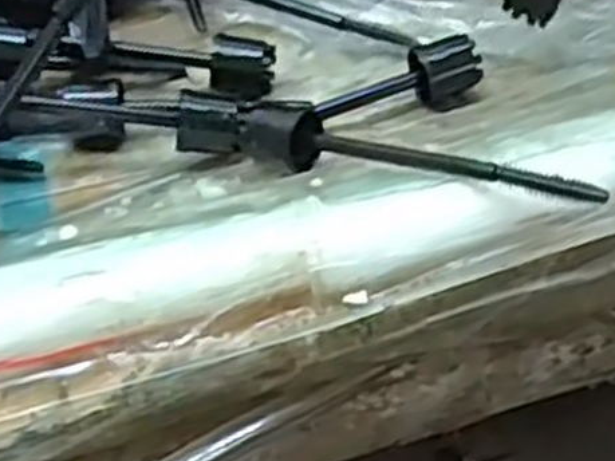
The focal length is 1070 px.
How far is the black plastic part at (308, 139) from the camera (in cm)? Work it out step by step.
Endpoints: (176, 144), (600, 188)
True size ≈ 9.7 cm
Apparent size = √((600 - 176)² + (188 - 144)²) = 426 px
Depth = focal length × true size / apparent size = 1070 × 9.7 / 426 = 24.4 cm
